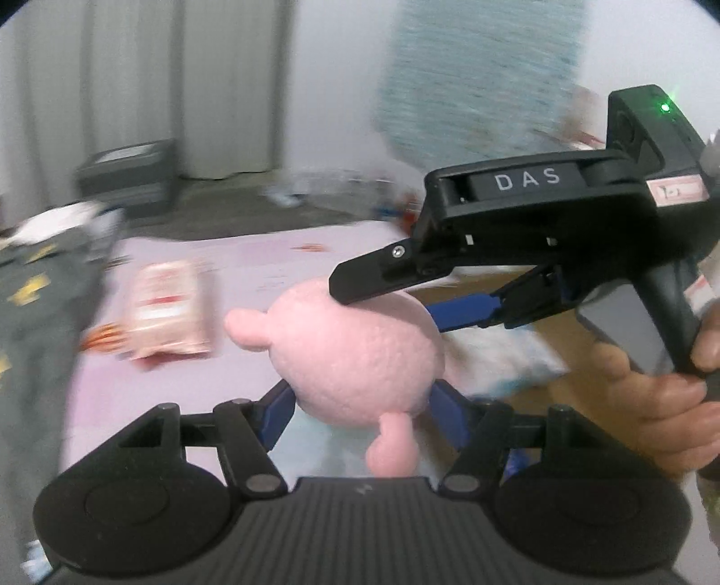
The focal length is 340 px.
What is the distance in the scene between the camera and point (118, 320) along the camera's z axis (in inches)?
16.30

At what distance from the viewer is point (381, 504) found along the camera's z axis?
55 millimetres

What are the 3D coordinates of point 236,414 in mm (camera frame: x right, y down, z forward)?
(-38, 32, 92)

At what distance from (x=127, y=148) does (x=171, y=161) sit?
14.28 inches

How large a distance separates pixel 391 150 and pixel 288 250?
148.0cm

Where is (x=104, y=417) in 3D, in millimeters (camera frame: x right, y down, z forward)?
(-315, 135, 301)

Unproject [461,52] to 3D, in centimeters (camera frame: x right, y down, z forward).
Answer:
(41.8, -109.2, 109.3)

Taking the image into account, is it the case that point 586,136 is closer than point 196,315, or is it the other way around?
point 196,315

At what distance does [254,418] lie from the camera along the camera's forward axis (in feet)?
0.34

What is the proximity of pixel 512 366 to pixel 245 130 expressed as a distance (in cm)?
216.8

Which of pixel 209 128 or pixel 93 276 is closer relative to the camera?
pixel 93 276

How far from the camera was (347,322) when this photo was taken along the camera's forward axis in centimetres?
14.0

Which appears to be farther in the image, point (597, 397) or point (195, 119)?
point (195, 119)

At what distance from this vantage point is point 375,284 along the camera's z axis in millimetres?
130

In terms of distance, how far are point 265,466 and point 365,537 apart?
1.20 inches

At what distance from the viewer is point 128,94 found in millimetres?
1444

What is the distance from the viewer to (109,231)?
0.51 metres

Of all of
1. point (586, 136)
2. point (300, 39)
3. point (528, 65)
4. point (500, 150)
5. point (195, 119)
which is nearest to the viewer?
point (586, 136)

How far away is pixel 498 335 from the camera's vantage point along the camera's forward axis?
45.1 cm

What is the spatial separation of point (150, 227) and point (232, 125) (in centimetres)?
87.2

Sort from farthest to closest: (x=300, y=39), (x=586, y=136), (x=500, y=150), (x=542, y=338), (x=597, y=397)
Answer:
(x=300, y=39) → (x=500, y=150) → (x=586, y=136) → (x=542, y=338) → (x=597, y=397)

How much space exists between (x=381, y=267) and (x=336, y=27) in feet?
6.59

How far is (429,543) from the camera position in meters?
0.04
